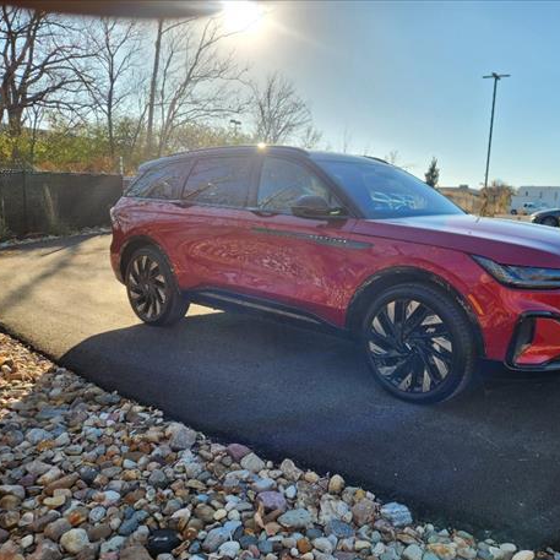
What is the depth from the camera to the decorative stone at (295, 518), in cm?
222.9
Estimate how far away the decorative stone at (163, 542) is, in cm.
204.3
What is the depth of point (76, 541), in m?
2.008
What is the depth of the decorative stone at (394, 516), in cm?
230.1
